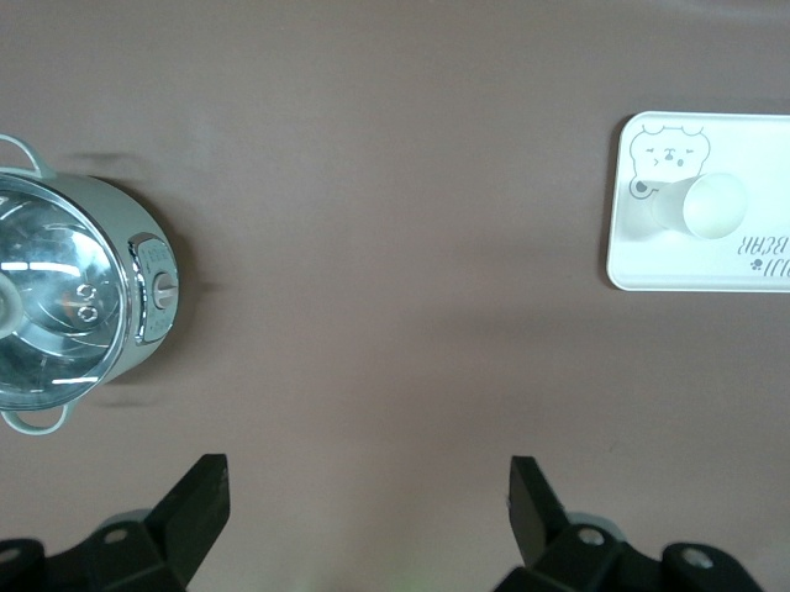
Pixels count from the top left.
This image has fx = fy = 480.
**Question:** Before I do anything, I need to know how wide the white cup near 704,206 is.
1: 69 millimeters 2: 12 millimeters 3: 22 millimeters 4: 38 millimeters
**Answer:** 1

